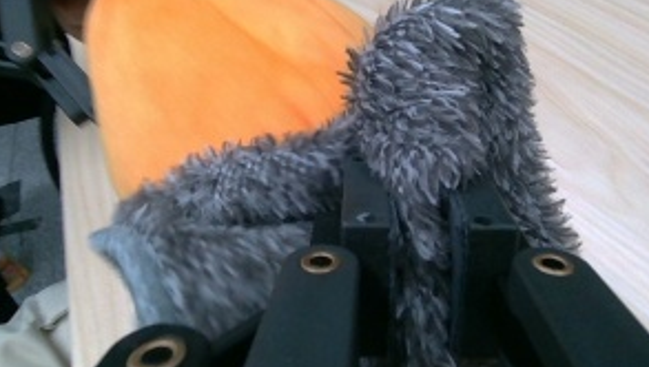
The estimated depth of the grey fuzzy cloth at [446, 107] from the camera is 0.085 meters.
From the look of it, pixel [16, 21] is 0.174 meters from the camera.
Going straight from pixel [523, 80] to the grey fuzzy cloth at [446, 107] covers 0.018 meters.
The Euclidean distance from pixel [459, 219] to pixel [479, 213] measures 0.003 meters.
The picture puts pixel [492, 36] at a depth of 0.086 meters.
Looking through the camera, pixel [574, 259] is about 0.068 meters away.
